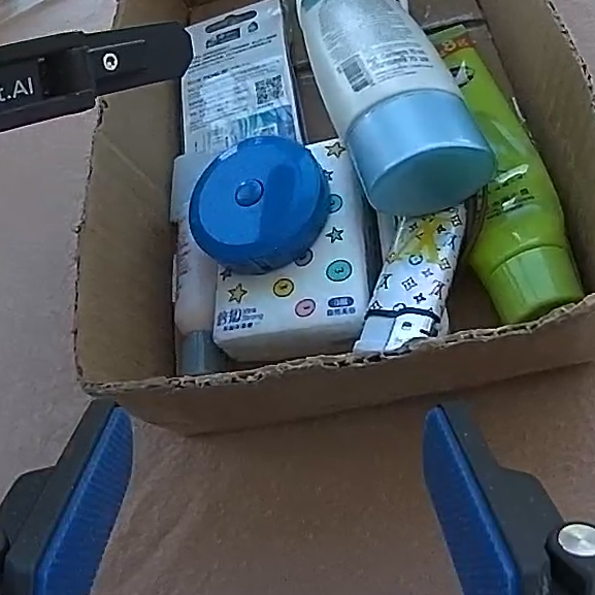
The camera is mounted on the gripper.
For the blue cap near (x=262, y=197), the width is 0.048 m.
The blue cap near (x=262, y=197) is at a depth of 0.212 m.
